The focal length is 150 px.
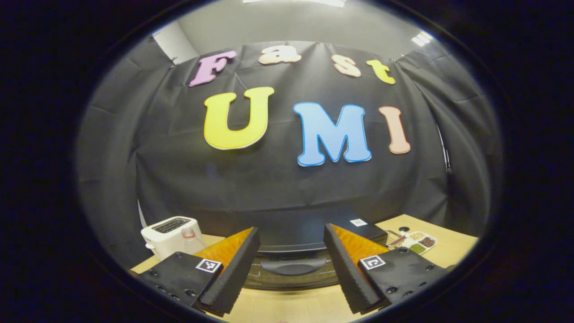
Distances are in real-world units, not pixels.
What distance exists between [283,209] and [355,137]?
494 millimetres

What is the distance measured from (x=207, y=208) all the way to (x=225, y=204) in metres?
0.100

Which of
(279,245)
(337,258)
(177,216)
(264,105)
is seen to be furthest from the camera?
(264,105)

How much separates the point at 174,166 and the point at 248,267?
0.689m

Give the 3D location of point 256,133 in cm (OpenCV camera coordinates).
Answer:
(-12.7, -14.9, 58.0)

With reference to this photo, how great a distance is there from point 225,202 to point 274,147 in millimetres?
344

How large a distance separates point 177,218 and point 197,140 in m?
0.399

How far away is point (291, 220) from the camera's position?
37.8cm

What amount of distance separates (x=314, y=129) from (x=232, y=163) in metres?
0.383

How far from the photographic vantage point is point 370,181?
589 mm

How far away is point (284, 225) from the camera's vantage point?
34.4 cm

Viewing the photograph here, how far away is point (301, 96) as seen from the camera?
0.603m

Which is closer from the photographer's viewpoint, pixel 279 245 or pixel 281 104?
pixel 279 245

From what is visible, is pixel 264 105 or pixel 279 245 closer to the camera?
pixel 279 245

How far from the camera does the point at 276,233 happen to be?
0.982 ft

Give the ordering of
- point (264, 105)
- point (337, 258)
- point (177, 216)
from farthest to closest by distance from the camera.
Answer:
point (264, 105)
point (177, 216)
point (337, 258)

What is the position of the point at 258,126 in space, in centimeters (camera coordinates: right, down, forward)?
(-12.4, -18.6, 58.4)

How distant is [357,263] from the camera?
0.213ft

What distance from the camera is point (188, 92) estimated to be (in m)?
0.605

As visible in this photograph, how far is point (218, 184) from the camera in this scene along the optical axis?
0.565m

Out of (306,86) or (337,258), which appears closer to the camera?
(337,258)

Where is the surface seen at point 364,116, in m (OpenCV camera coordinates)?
(0.394, -0.280, 0.619)

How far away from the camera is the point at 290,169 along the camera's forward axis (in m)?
0.586
